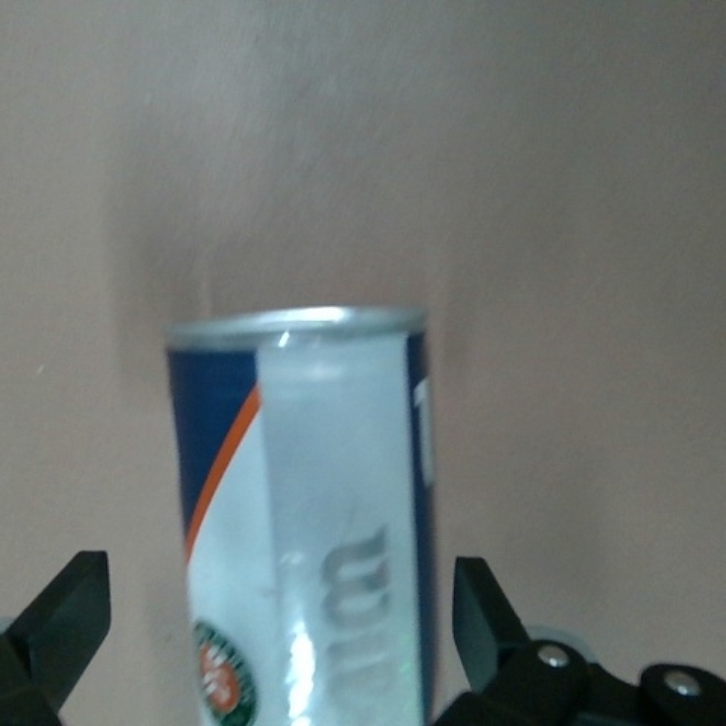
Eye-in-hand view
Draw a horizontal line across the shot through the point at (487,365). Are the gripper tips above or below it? Below.
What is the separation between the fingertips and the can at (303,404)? 6.2 cm.
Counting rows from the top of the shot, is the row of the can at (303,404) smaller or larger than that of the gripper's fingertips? Smaller.
